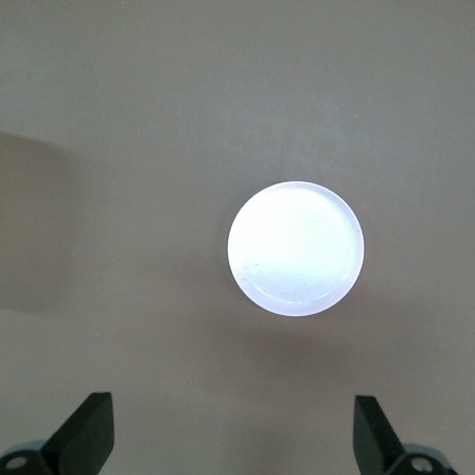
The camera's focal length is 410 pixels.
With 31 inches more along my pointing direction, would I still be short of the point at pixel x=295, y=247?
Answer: no
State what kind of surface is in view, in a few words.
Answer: A plain, smooth grey-brown surface
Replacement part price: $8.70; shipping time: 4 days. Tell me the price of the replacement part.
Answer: The replacement part costs $8.70.
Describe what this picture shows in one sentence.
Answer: A round, bright white object sits on a plain grey-brown surface, with two dark gripper fingers at the bottom corners.
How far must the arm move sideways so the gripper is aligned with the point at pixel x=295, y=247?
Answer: Something like 2.2 inches right.
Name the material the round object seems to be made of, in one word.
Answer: Plastic
